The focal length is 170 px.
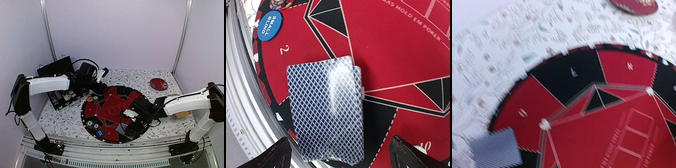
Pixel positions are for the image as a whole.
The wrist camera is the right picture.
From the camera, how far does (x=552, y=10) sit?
0.412m

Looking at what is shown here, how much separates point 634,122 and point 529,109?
0.182m

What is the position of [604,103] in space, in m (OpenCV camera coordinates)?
(0.070, 0.032, 0.282)

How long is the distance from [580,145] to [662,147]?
0.145 metres

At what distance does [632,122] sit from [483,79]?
0.969ft

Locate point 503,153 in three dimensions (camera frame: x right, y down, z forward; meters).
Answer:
(-0.100, 0.111, 0.243)

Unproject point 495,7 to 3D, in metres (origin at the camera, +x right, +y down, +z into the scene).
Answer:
(-0.196, -0.219, 0.416)

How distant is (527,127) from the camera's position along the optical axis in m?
0.265

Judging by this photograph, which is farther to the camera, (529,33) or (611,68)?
(529,33)

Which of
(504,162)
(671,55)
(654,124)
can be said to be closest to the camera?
(504,162)

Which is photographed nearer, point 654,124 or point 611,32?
point 654,124

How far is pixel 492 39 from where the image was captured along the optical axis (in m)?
0.369

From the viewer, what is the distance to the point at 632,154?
0.779 ft

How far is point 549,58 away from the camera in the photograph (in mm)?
331

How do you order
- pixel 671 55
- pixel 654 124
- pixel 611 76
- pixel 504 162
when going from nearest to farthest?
pixel 504 162 → pixel 654 124 → pixel 611 76 → pixel 671 55

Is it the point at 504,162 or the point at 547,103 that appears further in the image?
the point at 547,103

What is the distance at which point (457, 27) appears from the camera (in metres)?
0.370

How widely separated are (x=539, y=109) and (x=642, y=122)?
179 millimetres

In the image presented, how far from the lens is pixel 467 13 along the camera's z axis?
366 millimetres

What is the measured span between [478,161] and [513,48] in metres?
0.236

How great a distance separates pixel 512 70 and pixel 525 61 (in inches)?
1.29

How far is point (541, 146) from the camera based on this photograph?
0.819 ft

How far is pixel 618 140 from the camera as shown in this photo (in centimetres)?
25.0
